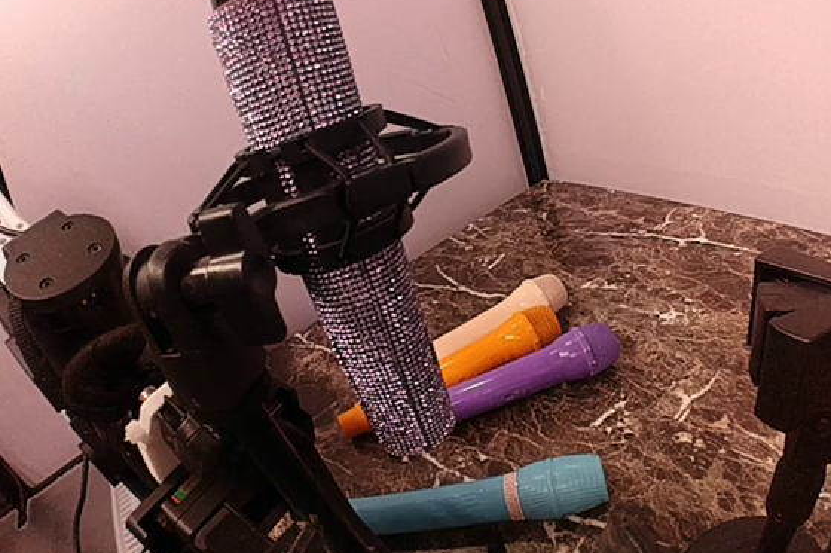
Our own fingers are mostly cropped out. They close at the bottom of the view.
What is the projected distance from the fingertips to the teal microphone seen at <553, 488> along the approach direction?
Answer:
~17.3 centimetres
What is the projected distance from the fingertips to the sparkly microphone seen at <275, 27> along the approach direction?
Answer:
~8.1 centimetres
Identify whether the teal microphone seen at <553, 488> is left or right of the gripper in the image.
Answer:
right
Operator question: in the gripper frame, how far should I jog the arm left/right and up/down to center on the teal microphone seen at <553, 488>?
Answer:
6.1 centimetres to the right; 17.5 centimetres down
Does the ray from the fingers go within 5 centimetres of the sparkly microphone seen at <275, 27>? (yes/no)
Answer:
no
